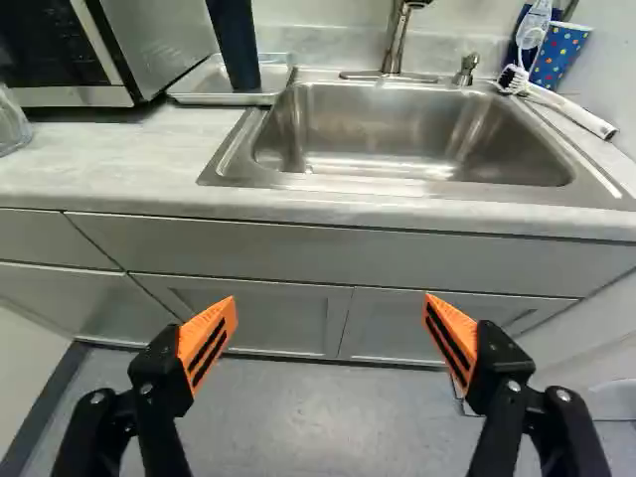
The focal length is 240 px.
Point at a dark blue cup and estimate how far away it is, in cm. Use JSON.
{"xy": [236, 45], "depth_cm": 47.6}
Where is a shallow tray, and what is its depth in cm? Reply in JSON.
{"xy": [189, 84], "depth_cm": 51.0}
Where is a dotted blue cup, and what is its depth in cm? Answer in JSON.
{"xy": [558, 53], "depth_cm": 49.8}
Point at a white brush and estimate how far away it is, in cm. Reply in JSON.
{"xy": [572, 108], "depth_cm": 48.7}
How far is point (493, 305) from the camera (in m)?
0.510
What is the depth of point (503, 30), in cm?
61.0
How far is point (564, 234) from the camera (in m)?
0.321
